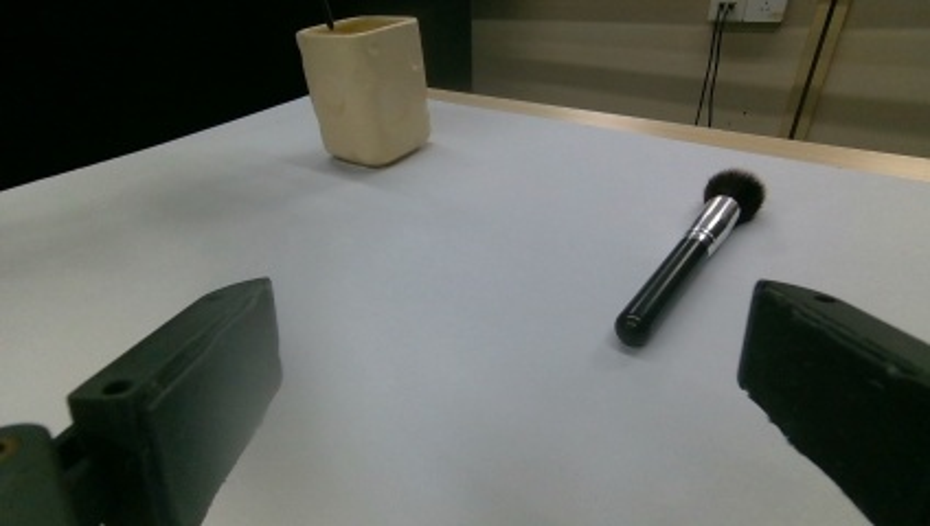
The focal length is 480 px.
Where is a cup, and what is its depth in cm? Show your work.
Pixel: (365, 88)
Edge pixels: (312, 102), (424, 81)
Size in pixels = sqrt((424 - 312)**2 + (102 - 81)**2) = 114 px
Actual size ~ 9.6 cm
Depth = focal length * actual size / size in pixels = 480 * 9.6 / 114 = 40.4 cm
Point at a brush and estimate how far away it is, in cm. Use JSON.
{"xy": [685, 257], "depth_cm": 24.6}
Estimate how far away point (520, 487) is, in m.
0.169
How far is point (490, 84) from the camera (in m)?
1.724
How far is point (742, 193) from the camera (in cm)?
28.7
